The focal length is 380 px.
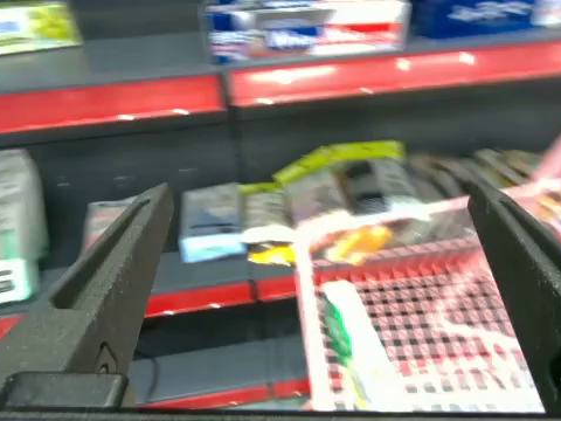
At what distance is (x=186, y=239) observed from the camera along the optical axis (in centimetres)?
76.4

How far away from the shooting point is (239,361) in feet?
3.40

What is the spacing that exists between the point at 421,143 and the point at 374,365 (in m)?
0.59

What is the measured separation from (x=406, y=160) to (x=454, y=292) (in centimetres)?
32.1

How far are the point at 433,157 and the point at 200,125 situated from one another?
0.54 m

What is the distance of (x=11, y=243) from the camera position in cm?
74.8

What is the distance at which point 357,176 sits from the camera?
79.4 centimetres

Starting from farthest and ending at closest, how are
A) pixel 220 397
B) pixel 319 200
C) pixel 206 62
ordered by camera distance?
pixel 220 397
pixel 319 200
pixel 206 62

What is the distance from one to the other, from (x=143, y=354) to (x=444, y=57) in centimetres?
100.2

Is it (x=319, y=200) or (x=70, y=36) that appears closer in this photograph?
(x=70, y=36)

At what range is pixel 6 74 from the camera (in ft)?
1.53

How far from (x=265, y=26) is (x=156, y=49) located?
0.16 meters

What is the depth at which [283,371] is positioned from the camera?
1.01 metres

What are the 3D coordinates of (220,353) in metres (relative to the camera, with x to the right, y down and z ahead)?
(-0.167, 0.391, 1.053)

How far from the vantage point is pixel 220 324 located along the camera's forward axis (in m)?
1.11

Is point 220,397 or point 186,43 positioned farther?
point 220,397

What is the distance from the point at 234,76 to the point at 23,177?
2.036 feet

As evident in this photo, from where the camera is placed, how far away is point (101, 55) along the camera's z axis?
0.50 m

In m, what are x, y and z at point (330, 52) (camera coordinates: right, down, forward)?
(0.059, -0.191, 0.466)

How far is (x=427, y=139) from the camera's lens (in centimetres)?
89.6

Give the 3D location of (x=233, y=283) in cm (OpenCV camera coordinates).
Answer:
(-9.3, 14.2, 74.6)

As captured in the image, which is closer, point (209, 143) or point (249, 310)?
point (209, 143)

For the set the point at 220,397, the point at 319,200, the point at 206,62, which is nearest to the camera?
the point at 206,62
